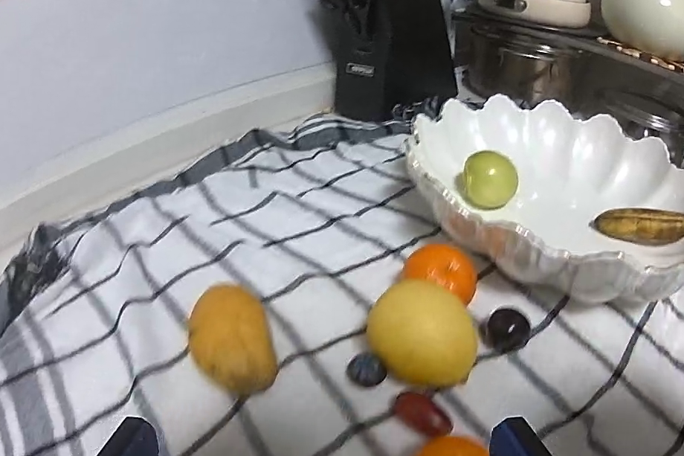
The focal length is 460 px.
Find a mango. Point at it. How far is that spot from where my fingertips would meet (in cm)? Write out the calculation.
Where the fingertips would meet: pixel (322, 416), depth ~ 13.1 cm
Mango: pixel (233, 339), depth ~ 24.6 cm
Forward = object depth - fingertip depth = 24.6 - 13.1 = 11.5 cm
Right of the fingertips ~ -4.9 cm
Down from the fingertips ~ -1.1 cm
Total distance = sqrt(forward**2 + right**2 + down**2) = sqrt(11.5**2 + (-4.9)**2 + (-1.1)**2) = 12.5 cm
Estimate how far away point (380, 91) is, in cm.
49.9
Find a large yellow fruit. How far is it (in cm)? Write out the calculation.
Location: (422, 339)
Edges: (370, 308), (475, 361)
Size in pixels = sqrt((475 - 370)**2 + (361 - 308)**2) = 118 px
Physical size ~ 6.3 cm
Depth = focal length * physical size / size in pixels = 460 * 6.3 / 118 = 24.6 cm
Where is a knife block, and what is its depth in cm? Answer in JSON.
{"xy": [389, 30], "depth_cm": 45.1}
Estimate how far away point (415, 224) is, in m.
0.37
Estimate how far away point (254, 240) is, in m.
0.36
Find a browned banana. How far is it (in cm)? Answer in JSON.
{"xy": [653, 225], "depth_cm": 30.0}
